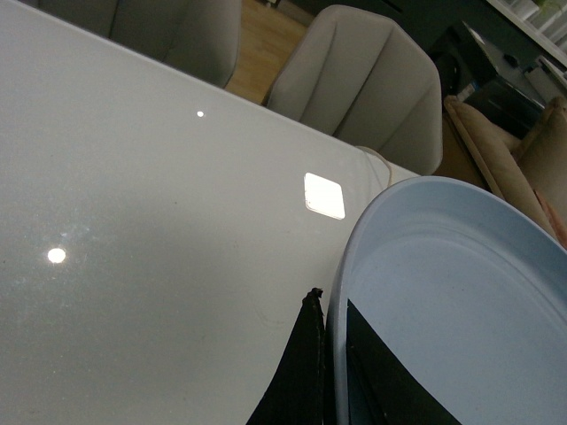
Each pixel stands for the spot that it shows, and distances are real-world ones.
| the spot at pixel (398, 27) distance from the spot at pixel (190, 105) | 56 cm |
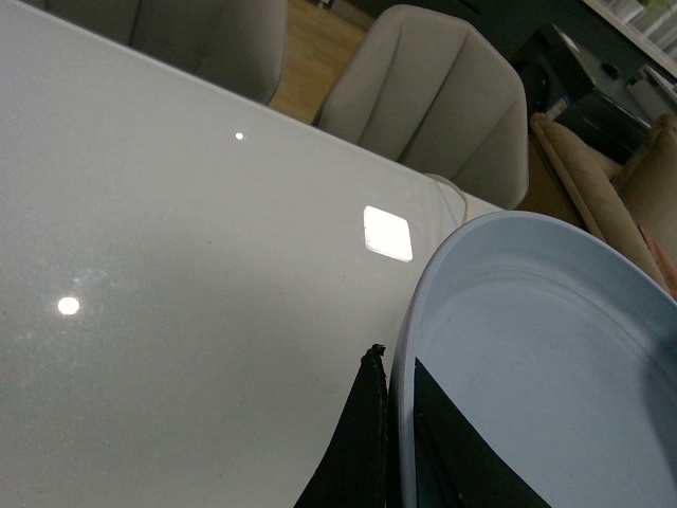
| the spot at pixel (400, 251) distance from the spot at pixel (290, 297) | 20 cm |
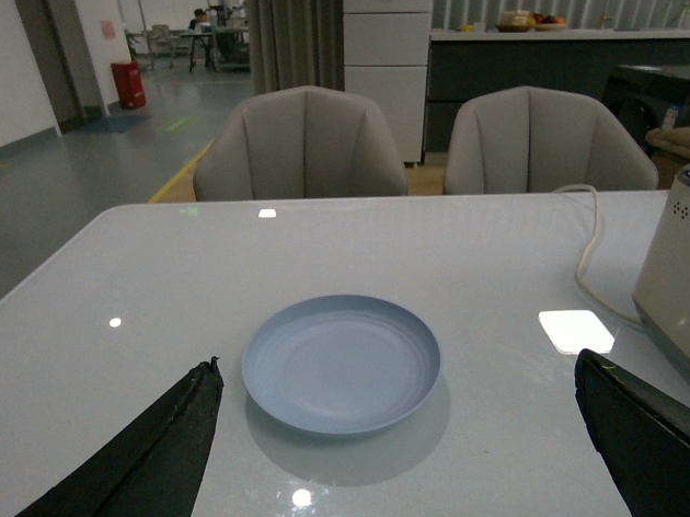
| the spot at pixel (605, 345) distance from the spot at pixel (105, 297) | 62 cm |
